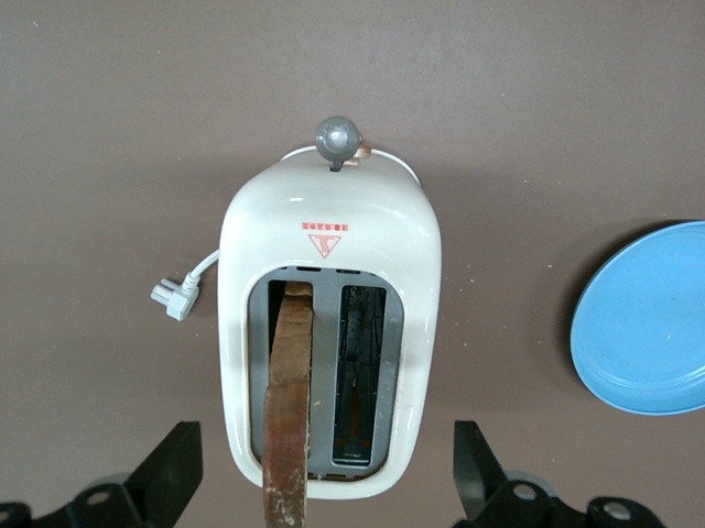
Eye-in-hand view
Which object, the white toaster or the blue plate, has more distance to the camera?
the blue plate
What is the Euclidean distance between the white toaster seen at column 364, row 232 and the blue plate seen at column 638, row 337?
34 cm
